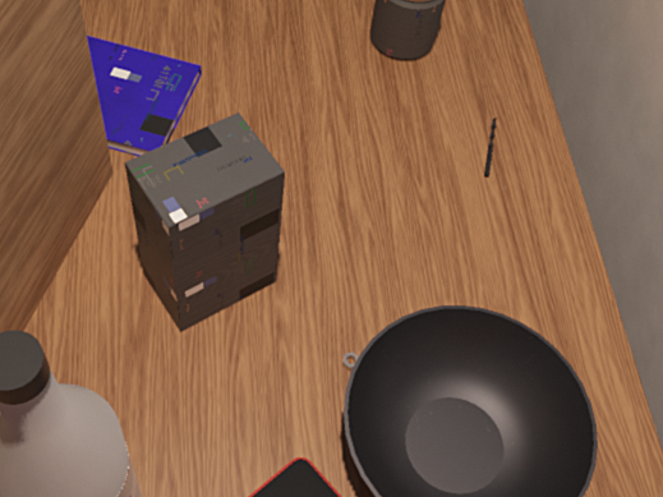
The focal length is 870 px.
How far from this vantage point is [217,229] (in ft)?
2.114

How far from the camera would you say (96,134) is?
29.61 inches

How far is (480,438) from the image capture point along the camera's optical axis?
27.96 inches

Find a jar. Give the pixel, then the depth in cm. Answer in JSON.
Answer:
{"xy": [409, 3], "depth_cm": 86.9}

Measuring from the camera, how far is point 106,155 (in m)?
0.791

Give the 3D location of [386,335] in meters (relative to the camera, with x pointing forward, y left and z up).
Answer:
(0.693, -0.044, -0.069)

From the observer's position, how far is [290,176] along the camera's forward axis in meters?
0.839

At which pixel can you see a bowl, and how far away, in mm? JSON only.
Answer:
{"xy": [470, 427], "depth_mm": 715}

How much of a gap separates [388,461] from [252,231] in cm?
21.0

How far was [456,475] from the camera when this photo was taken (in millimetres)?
692

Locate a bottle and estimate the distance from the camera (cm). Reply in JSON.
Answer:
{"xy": [59, 458], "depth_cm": 45.1}

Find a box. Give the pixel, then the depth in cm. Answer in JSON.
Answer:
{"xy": [207, 219], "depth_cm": 62.5}

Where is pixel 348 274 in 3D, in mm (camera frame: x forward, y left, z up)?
(786, -15, -23)

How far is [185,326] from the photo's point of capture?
0.736 metres

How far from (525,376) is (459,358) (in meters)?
0.055

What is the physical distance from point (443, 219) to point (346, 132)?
13.6 cm

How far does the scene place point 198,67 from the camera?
0.885 m
